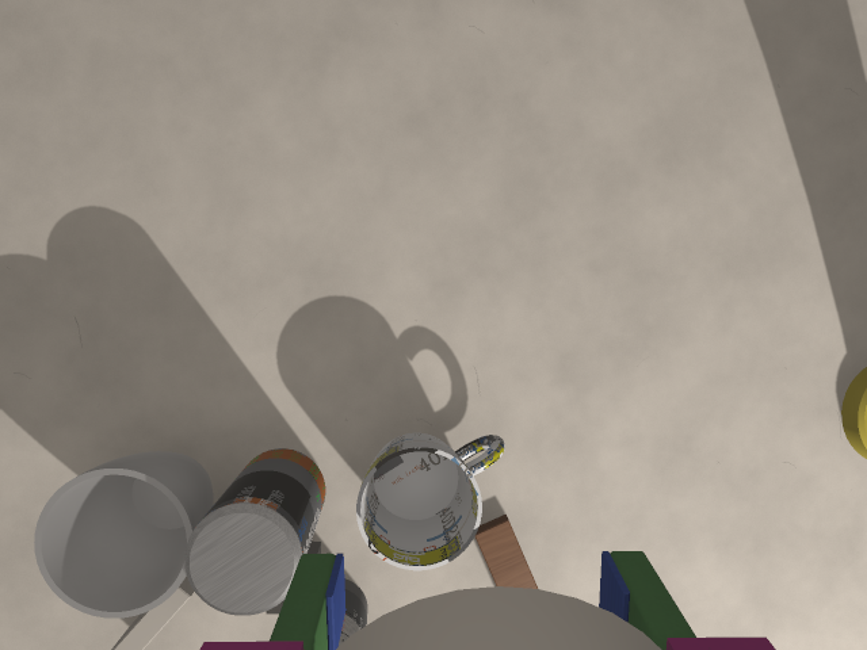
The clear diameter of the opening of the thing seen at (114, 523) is 3 inches.
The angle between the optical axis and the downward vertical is 5 deg.
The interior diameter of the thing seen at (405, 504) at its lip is 3 inches.
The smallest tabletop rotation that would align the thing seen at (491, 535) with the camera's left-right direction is 67 deg.
